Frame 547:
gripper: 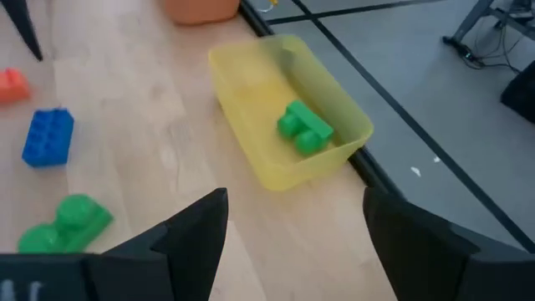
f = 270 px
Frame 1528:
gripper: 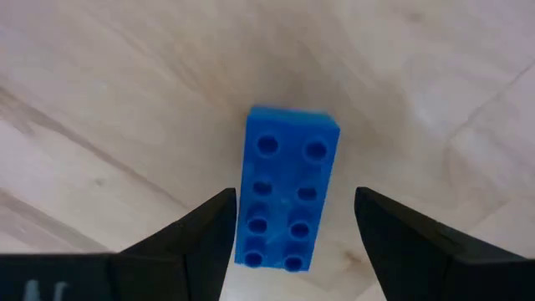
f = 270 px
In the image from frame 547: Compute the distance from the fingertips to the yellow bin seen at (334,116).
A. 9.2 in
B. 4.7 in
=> A. 9.2 in
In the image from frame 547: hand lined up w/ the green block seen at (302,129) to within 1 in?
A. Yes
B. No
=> B. No
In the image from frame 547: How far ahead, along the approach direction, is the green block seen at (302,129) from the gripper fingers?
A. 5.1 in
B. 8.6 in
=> B. 8.6 in
